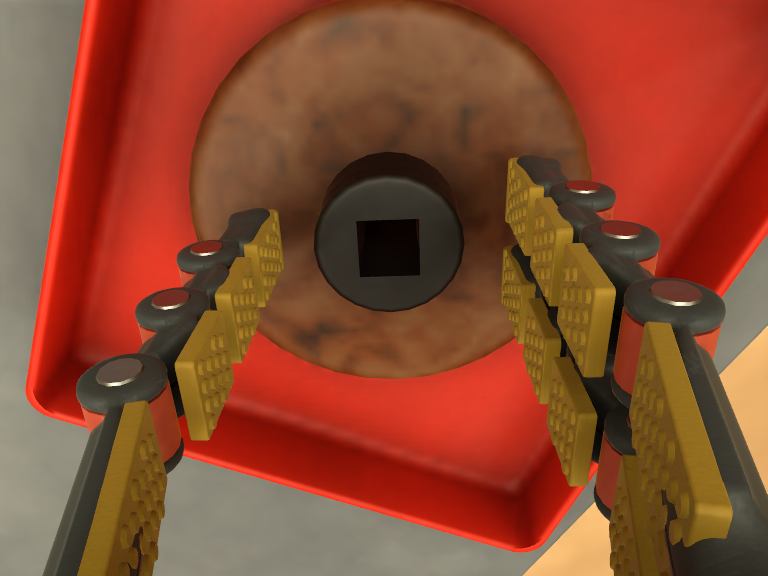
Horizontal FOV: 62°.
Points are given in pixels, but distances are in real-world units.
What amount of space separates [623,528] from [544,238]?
60 mm

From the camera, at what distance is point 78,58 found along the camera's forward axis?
0.170 meters

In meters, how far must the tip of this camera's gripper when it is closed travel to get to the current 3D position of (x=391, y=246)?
0.031

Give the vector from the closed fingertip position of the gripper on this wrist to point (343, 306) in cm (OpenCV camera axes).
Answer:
(-1.5, 1.2, 4.2)

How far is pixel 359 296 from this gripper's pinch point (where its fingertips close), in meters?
0.020

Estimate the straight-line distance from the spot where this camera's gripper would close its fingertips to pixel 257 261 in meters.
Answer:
0.035

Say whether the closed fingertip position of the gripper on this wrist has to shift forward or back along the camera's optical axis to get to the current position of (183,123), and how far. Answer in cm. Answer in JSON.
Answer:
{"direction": "forward", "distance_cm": 3.9}

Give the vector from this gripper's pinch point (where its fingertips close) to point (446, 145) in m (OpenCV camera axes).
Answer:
(0.016, -0.035, 0.017)

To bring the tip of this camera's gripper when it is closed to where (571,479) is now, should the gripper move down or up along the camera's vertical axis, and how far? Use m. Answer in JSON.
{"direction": "down", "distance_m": 0.044}

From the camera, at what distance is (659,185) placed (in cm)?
21.5

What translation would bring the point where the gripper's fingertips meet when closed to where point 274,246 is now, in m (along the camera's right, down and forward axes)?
(-0.033, -0.005, 0.011)

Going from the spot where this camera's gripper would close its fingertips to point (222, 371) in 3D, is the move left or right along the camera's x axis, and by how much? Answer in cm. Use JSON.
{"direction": "left", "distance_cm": 3.5}

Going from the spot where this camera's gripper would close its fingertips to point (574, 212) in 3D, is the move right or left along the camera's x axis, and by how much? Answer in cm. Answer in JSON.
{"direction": "right", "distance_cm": 3.8}

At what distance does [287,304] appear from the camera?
211mm

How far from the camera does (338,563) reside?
0.308 m

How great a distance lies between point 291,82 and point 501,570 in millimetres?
247

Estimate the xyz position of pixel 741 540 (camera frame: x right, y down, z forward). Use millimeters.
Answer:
(36, 26, 65)

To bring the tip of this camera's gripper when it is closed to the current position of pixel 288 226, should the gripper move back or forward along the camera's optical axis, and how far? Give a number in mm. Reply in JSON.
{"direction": "forward", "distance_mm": 29}

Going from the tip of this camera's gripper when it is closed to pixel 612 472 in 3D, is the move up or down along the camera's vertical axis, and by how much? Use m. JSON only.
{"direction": "down", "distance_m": 0.039}

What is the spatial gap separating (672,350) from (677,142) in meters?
0.143
